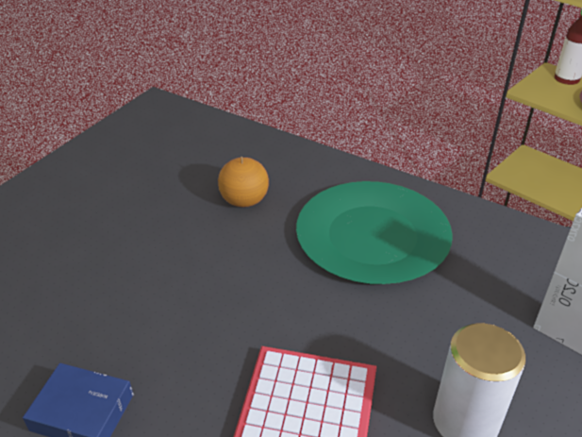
**Question:** camera-to-plate at (374, 232) minus camera-to-can at (477, 384)?
**Answer:** 31.2 cm

**Question:** camera-to-point (303, 289) minus camera-to-box at (79, 407)?
**Answer:** 16.2 cm

**Question:** Point (81, 223): more than 40 cm from the lens or not? Write 1 for yes and 0 for no.
**Answer:** 1

**Question:** I'd like to know the distance between the box at (79, 407) and the plate at (374, 232).
**Answer:** 44.1 cm

**Question:** Say the depth of point (324, 169).
**Answer:** 101.4 cm

**Question:** Point (435, 260) — depth?
**Answer:** 84.0 cm

